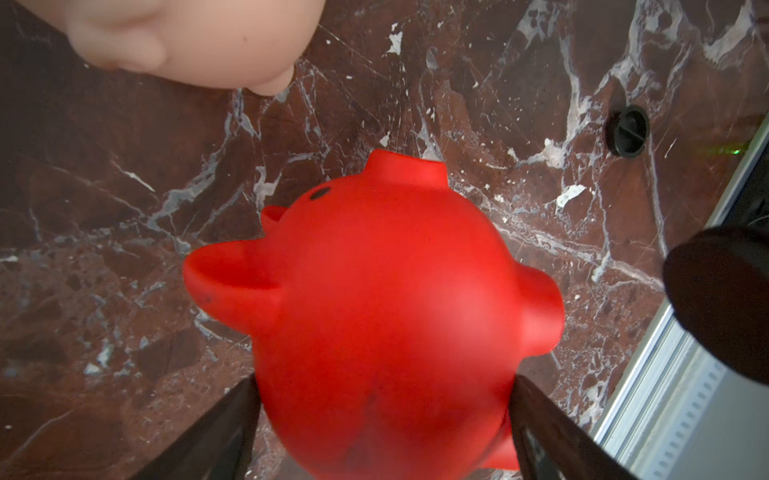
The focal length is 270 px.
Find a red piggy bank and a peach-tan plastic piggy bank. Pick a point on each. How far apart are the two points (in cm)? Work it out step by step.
Red piggy bank: pixel (391, 311), depth ≈ 6.7 cm
Peach-tan plastic piggy bank: pixel (220, 44), depth ≈ 7.6 cm
Gap across the image ≈ 8.4 cm
Depth gap = 7.6 - 6.7 = 0.9 cm
Total distance = sqrt(gap across the image^2 + depth gap^2) = sqrt(8.4^2 + 0.9^2) = 8.4 cm
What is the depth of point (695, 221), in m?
0.24
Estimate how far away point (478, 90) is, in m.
0.17
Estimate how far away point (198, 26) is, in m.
0.07
